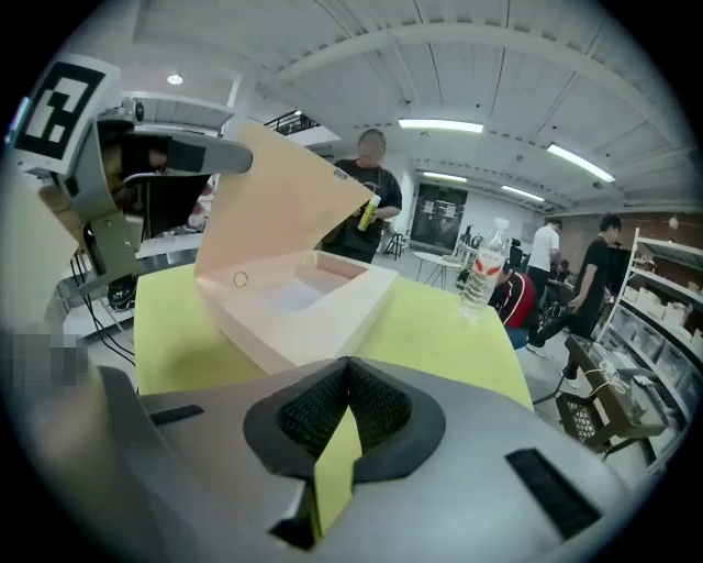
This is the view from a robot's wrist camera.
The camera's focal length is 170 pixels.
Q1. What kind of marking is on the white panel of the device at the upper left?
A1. A black-and-white square marker pattern

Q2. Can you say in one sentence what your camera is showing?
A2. An open, pale peach box and a clear bottle sit on a yellow-green table in front of a gripper, with several people in the room behind.

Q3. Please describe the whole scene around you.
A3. In front of my gripper is a yellow-green table holding a pale box with its lid raised and a clear plastic bottle, and another gripper device is at the left by the lid. A person in dark clothes stands behind the table holding a yellow-green object. Further back is a white-ceilinged workshop-like room with more people, strip lights and shelves on the right.

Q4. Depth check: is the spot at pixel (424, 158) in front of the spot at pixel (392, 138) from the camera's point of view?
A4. No

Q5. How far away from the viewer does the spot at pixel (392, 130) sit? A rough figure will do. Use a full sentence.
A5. Seen from the camera, the spot at pixel (392, 130) lies at a depth of 9 feet.

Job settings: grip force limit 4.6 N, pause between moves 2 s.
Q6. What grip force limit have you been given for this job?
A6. 4.6 N

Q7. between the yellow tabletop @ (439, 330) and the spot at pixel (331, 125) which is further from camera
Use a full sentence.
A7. Ranking the yellow tabletop @ (439, 330) and the spot at pixel (331, 125) by depth, the farther comes out as the spot at pixel (331, 125).

